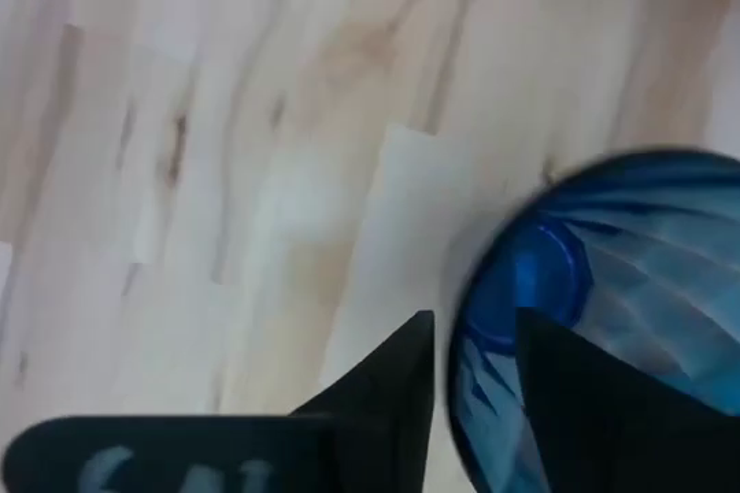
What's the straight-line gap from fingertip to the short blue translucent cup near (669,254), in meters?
0.132 meters.

